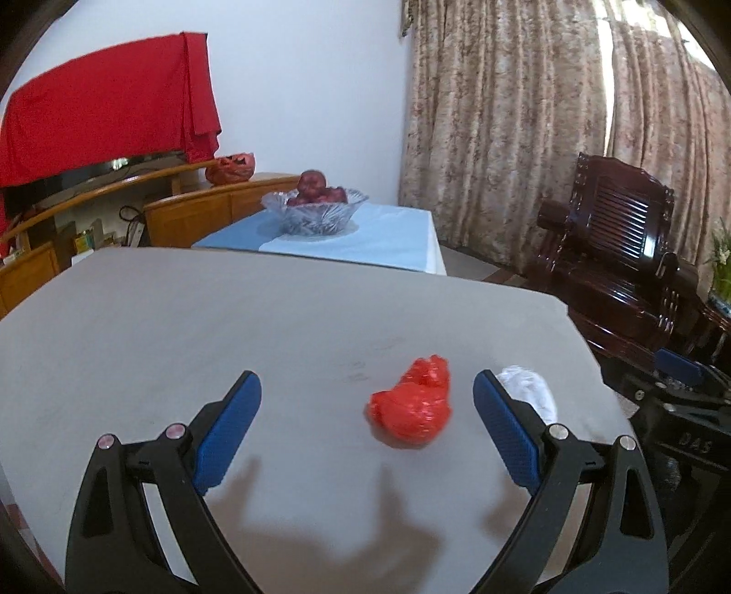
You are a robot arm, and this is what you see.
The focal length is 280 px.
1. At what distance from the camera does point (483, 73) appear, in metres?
approx. 1.492 metres
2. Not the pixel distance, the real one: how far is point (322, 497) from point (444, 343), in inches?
approx. 8.7 inches
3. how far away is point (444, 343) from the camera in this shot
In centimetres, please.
approx. 32.1 centimetres
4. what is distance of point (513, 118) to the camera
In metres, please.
approx. 1.502 metres
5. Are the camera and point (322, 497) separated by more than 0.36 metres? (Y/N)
N
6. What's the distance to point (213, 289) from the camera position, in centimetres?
approx. 40.4 centimetres
